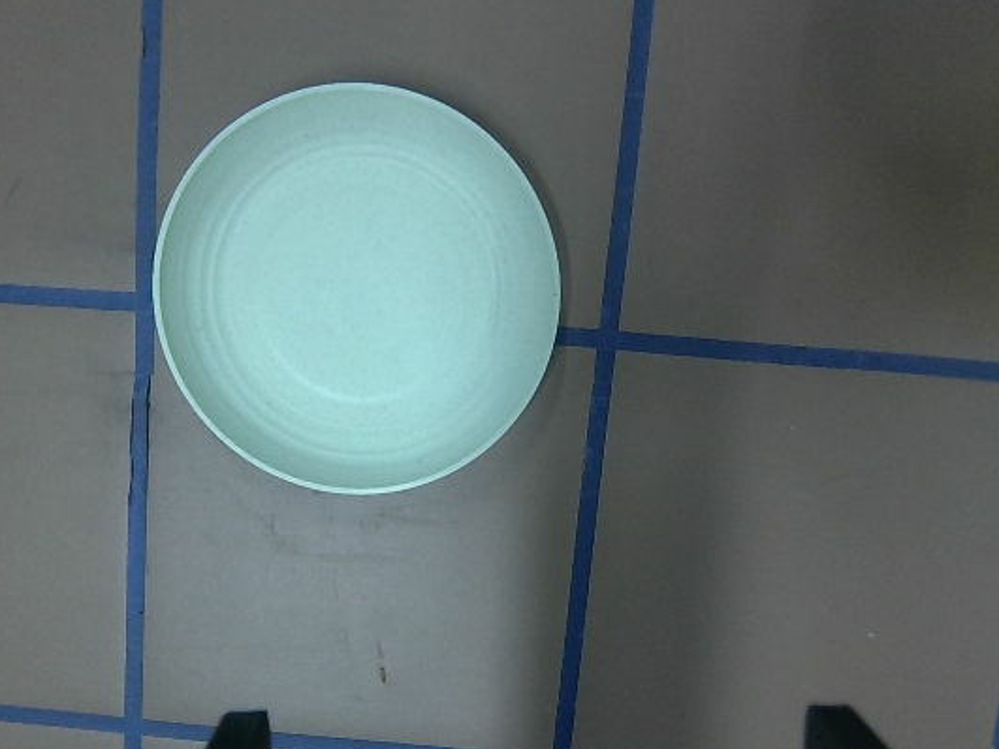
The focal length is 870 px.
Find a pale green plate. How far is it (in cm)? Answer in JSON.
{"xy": [358, 285], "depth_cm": 44.9}
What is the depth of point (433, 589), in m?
0.478
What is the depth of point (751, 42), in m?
0.429
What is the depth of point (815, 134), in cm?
43.5
